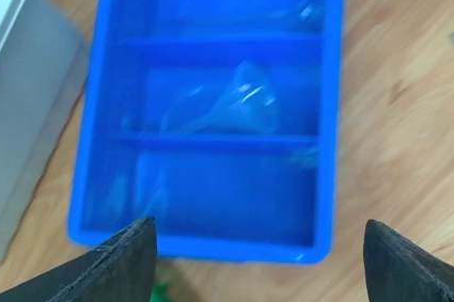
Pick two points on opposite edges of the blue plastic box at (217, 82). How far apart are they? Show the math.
Actual size ≈ 19.7 cm
Endpoints: (88, 76), (338, 89)
Size in pixels = √((338 - 88)² + (89 - 76)²) = 250 px
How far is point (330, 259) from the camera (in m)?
0.39
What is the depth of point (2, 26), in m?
0.32
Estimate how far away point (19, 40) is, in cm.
35.1
